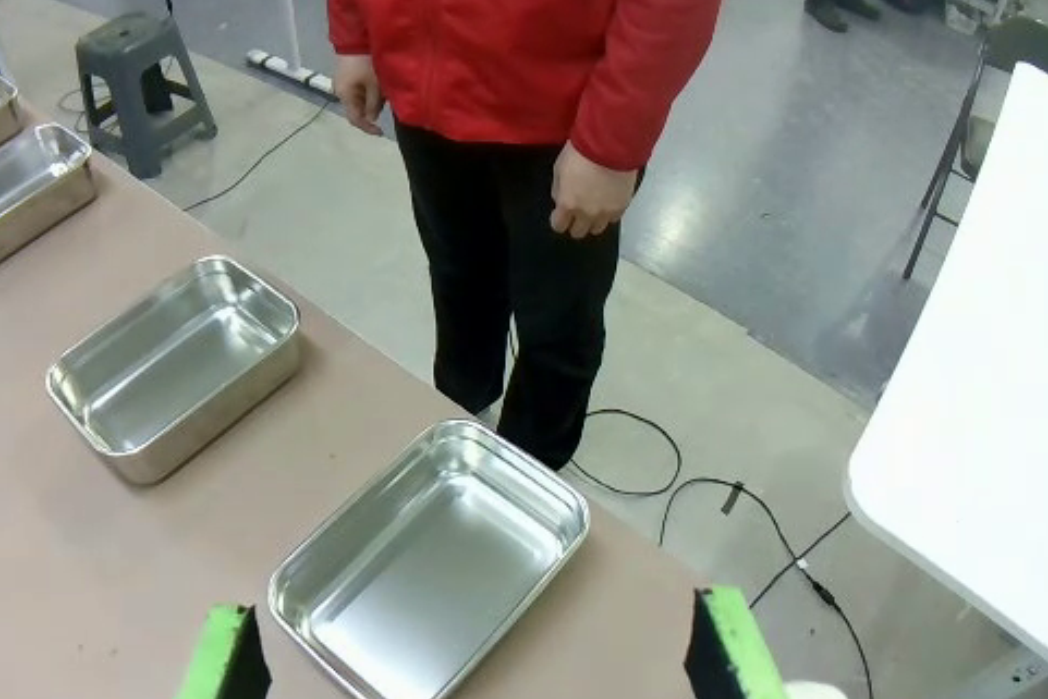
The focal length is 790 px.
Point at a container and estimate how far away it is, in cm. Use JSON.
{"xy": [406, 589], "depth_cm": 50.7}
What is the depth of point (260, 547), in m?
0.53
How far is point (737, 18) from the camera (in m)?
2.86
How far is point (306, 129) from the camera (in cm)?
239.0
